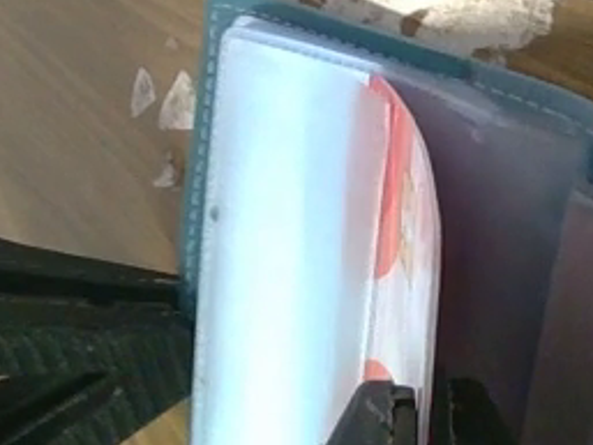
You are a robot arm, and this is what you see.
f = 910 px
Which object, the red-blotched credit card seen at (402, 215) or the spot at pixel (298, 432), has more distance to the camera?
[1] the red-blotched credit card seen at (402, 215)
[2] the spot at pixel (298, 432)
=> 2
Depth estimate for the spot at pixel (407, 406), please.
[1] 0.034 metres
[2] 0.088 metres
[3] 0.055 metres
=> 2
Say which is more distant from the camera: the spot at pixel (370, 275) or the spot at pixel (86, 153).
[1] the spot at pixel (86, 153)
[2] the spot at pixel (370, 275)
=> 1
What's the distance from my viewpoint to the spot at pixel (234, 227)?
[1] 0.035 metres
[2] 0.284 metres
[3] 0.070 metres
[4] 0.141 metres
=> 4
How far off is the spot at pixel (430, 402) from whoever took this picture?
[1] 0.127 metres
[2] 0.045 metres
[3] 0.063 metres
[4] 0.090 metres
=> 4
